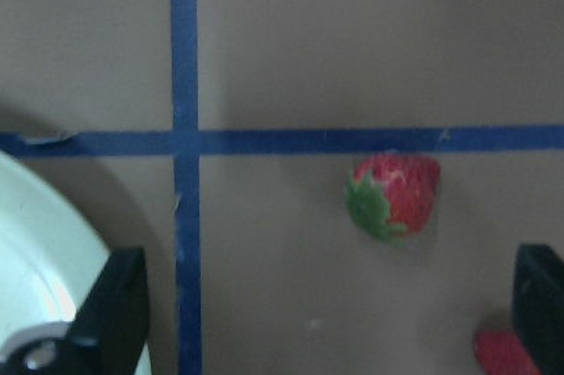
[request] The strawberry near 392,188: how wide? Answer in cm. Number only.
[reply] 3.0
